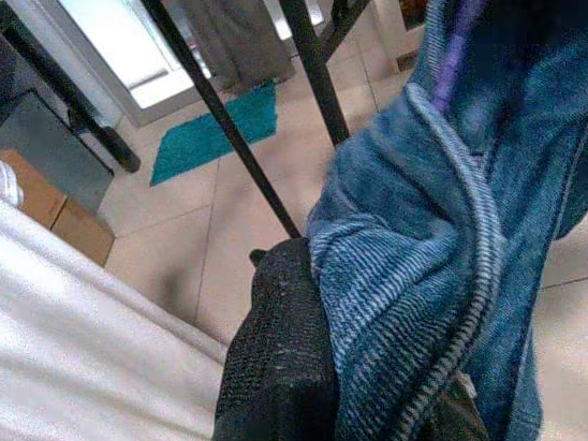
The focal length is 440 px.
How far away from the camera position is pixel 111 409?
1.574 feet

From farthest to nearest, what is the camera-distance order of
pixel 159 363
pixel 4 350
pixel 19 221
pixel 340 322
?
pixel 159 363
pixel 19 221
pixel 4 350
pixel 340 322

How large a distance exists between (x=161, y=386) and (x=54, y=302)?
0.635ft

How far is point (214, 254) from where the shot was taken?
3.610 ft

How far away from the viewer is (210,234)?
115.3 centimetres

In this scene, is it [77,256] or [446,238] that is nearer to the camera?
[446,238]

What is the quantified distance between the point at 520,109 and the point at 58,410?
47.9 cm

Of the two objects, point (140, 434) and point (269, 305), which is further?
point (140, 434)

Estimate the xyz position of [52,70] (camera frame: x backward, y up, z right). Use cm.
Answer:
(-129.3, 44.8, -72.2)

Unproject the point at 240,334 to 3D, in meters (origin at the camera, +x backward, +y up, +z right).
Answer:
(-0.066, -0.017, -0.008)

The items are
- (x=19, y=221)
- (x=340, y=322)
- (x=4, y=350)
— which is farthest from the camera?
(x=19, y=221)

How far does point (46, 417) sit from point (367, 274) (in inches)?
17.91

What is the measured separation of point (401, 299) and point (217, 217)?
1149 millimetres

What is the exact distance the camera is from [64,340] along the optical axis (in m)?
0.484

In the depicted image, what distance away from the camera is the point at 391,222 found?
3.09 inches

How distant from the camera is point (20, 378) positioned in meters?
0.404

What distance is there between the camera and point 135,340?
1.980ft

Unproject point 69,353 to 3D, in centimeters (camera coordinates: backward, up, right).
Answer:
(-47.8, -14.9, -25.2)

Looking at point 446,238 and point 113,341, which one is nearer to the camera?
point 446,238

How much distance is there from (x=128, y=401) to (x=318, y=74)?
18.91 inches

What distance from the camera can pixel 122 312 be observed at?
1.954 feet

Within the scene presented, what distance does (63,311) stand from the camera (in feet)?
1.690
